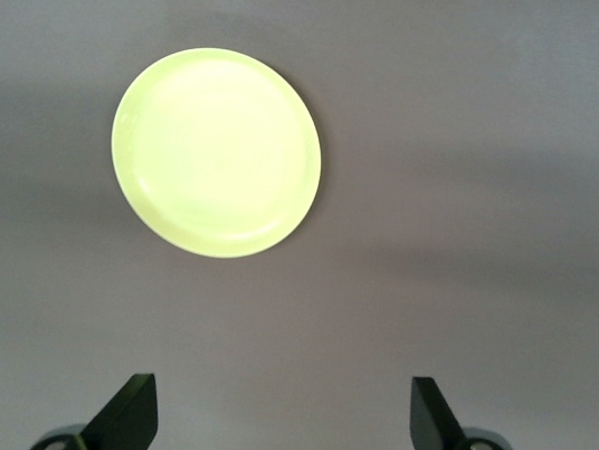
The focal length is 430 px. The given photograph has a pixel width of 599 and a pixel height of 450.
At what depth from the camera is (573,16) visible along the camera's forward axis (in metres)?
0.337

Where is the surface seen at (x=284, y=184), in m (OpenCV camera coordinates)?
(-0.014, -0.037, 0.400)

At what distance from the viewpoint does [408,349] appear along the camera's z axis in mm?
458

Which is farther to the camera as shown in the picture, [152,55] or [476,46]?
[152,55]

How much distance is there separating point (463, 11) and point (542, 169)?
0.154 metres

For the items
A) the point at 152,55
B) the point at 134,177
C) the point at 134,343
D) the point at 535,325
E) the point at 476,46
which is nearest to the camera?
the point at 476,46

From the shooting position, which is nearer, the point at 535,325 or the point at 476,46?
the point at 476,46

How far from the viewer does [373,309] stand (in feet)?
1.460

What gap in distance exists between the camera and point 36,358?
0.505 meters

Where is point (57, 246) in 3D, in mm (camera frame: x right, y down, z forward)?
(-248, 22, 451)

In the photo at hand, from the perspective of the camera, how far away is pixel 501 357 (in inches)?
17.79

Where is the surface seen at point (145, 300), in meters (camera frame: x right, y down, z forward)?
(-0.163, 0.080, 0.465)

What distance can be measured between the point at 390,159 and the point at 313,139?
7.3cm

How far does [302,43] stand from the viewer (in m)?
0.363

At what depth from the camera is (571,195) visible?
0.386 meters

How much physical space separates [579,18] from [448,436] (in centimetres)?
36.6

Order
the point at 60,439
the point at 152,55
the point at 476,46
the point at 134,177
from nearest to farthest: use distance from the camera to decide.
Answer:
the point at 60,439
the point at 476,46
the point at 152,55
the point at 134,177

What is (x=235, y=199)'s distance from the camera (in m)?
0.411

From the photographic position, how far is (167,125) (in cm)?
39.2

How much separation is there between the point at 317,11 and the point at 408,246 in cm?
22.5

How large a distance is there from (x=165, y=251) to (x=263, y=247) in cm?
10.4

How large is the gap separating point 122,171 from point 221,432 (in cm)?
33.0

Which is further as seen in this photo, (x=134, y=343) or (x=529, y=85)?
(x=134, y=343)
